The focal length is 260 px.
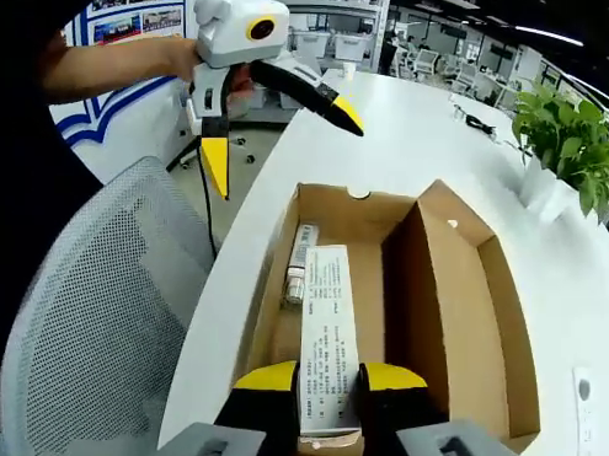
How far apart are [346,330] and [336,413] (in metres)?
0.046

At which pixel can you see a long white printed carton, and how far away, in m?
(327, 328), 0.127 m

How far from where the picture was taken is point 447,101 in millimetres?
1074

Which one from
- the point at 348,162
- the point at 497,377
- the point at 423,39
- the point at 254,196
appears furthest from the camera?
the point at 423,39

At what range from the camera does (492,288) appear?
28.5cm

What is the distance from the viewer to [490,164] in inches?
23.83

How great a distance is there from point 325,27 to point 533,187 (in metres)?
5.246

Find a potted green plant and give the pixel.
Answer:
(570, 144)

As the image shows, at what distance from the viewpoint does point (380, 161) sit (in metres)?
0.546

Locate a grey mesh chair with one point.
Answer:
[96, 328]

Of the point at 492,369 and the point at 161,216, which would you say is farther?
the point at 161,216

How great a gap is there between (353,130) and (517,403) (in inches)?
14.39

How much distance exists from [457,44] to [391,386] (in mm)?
6678

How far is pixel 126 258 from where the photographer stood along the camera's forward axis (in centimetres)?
25.5

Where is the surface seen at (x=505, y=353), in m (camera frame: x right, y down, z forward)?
(0.245, 0.151, 0.221)

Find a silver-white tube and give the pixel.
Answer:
[295, 261]

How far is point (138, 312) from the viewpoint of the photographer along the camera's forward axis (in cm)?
26.8

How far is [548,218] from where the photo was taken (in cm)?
43.0

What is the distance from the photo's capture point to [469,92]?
13.317 ft

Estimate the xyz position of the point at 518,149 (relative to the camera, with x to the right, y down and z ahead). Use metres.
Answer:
(0.845, -0.348, 0.750)

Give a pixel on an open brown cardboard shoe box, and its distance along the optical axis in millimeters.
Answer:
[459, 316], 209 millimeters

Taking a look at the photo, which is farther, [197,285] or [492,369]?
[197,285]
